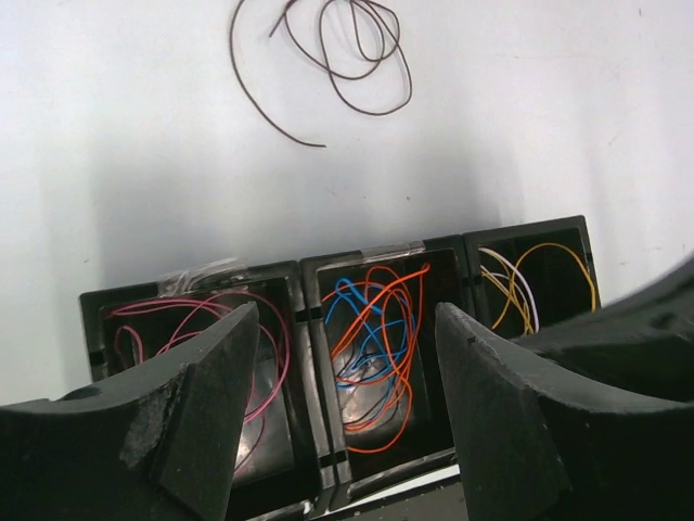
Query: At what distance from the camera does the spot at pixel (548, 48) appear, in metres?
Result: Roughly 0.454 m
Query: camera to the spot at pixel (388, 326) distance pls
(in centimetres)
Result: Roughly 35.4 cm
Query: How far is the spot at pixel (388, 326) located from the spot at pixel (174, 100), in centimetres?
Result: Roughly 24.4 cm
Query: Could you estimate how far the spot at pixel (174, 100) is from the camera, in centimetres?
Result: Roughly 31.8 cm
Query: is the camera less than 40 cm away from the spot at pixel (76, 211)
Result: Yes
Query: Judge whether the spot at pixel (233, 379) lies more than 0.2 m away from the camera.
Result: No
